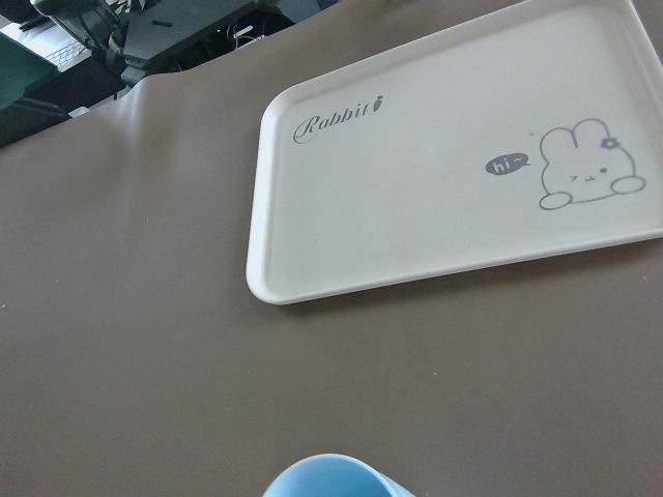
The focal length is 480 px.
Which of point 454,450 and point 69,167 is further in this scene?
point 69,167

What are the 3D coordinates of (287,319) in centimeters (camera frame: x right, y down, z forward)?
(-3.4, 5.4, 35.7)

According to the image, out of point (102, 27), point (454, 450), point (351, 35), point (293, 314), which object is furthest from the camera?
point (102, 27)

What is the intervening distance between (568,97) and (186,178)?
34.7 cm

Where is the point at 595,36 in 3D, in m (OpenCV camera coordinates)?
(0.193, -0.155, 0.351)

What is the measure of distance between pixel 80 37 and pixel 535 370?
0.849m

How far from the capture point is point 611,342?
261 millimetres

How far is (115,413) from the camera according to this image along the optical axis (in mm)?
386

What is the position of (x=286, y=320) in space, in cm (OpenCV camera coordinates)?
(-3.5, 5.5, 35.7)

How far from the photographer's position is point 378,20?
0.466m

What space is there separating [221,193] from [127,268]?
0.382 ft

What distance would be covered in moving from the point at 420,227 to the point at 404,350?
89mm

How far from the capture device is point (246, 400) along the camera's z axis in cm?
34.1

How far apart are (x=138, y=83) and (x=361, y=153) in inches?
13.95

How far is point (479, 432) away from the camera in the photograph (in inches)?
10.59

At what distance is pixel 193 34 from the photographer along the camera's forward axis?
0.570 metres

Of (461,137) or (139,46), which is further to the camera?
(139,46)

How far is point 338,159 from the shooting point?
0.406m

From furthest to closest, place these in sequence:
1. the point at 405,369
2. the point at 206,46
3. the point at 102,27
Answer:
the point at 102,27, the point at 206,46, the point at 405,369

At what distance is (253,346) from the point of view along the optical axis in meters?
0.359

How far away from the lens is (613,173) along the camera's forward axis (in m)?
0.300

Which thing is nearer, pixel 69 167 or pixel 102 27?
pixel 69 167

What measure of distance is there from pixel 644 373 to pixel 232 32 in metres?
0.546
